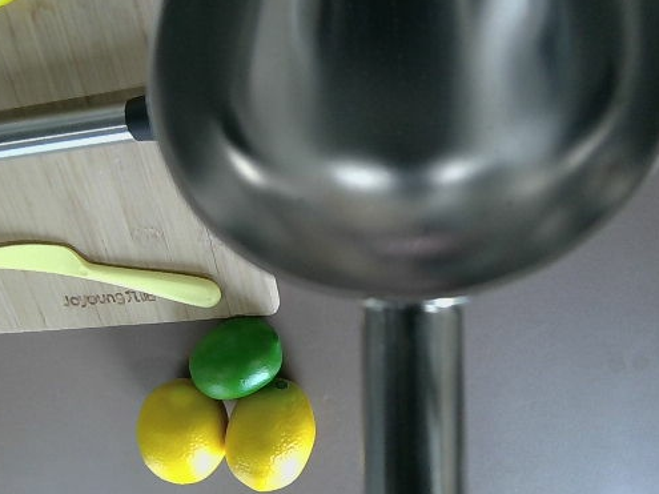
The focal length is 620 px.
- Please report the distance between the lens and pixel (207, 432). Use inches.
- Somewhere near 17.5 inches.
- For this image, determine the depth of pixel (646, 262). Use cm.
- Around 39.1 centimetres.
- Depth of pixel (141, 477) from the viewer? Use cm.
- The depth is 54.3 centimetres.
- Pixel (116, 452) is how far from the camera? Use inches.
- It's about 21.0 inches away.
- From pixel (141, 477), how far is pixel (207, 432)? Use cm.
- It's about 14.2 centimetres.
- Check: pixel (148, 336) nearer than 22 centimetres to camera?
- no
